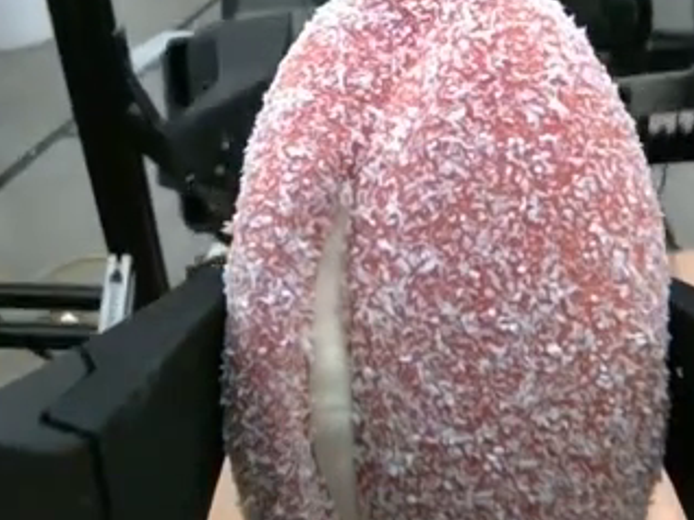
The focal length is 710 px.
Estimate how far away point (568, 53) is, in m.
0.084
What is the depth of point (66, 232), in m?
2.543
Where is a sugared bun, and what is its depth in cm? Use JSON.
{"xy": [448, 269], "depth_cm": 7.8}
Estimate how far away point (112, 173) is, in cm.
55.8
